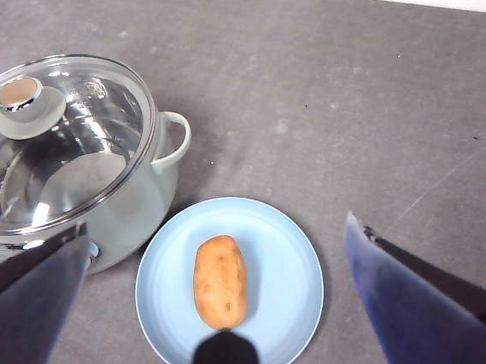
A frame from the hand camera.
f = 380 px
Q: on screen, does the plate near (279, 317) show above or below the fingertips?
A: below
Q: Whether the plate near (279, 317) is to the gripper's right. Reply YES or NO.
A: YES
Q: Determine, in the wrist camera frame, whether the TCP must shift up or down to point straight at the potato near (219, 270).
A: down
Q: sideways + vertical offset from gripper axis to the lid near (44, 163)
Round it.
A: 9 inches to the left, 5 inches down
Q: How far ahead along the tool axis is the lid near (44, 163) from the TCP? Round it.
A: approximately 14 inches
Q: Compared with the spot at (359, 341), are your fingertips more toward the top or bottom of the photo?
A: top
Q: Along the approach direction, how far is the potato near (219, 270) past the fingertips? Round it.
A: approximately 8 inches
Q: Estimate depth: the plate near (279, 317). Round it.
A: approximately 3 inches
